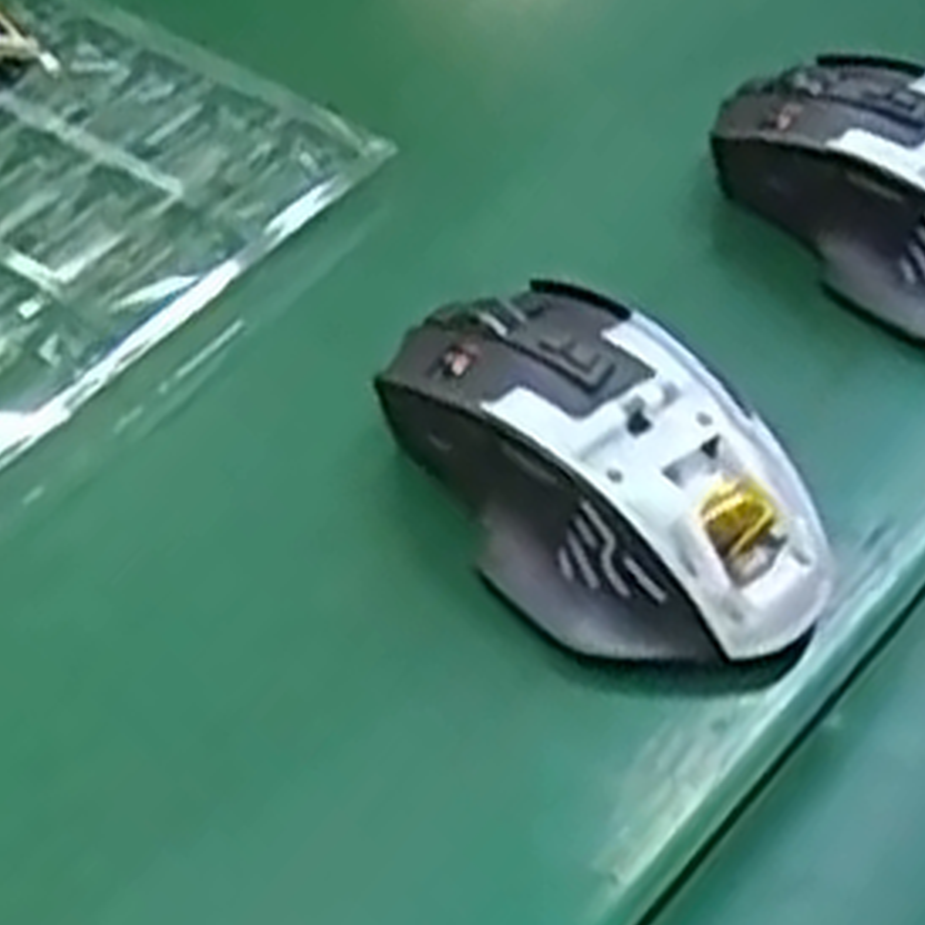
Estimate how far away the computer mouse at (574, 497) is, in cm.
42.8
